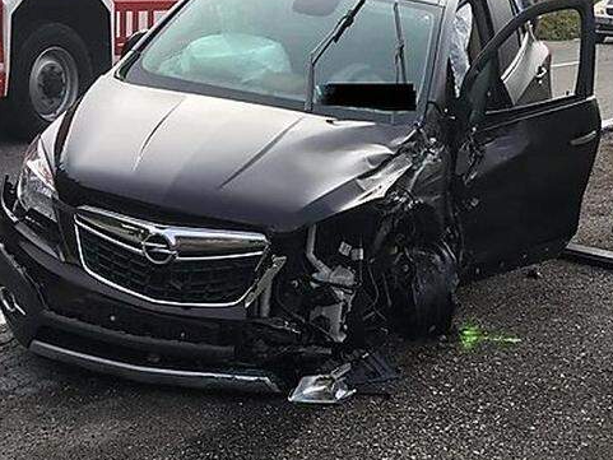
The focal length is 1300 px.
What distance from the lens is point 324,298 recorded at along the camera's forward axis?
4.69 m

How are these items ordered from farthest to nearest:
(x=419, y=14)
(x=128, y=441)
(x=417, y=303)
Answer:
(x=419, y=14), (x=417, y=303), (x=128, y=441)

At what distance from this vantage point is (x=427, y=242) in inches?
206

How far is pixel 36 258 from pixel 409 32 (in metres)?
2.14

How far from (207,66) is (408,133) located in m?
1.08

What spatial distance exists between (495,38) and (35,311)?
8.06 ft

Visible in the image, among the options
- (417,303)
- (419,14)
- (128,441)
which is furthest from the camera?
(419,14)

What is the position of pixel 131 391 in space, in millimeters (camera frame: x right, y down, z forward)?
(-636, 590, 4745)

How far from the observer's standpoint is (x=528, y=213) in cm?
609

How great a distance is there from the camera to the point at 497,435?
4492mm

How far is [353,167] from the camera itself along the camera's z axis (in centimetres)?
499

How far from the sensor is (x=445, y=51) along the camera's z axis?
5.87 meters

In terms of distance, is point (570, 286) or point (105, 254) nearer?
point (105, 254)

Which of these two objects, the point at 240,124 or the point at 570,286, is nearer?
the point at 240,124

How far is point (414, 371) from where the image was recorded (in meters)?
5.09

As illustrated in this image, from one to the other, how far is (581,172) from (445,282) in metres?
1.56

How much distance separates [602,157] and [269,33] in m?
5.34

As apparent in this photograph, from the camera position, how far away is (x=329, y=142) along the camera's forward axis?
16.9 feet

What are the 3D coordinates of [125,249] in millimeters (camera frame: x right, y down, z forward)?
(-644, 68, 4633)

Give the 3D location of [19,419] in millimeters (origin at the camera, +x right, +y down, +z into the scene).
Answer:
(-990, 656, 4507)

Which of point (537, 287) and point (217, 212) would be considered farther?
point (537, 287)

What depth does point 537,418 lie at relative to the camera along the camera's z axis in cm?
466

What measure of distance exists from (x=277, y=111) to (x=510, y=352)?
4.58 feet
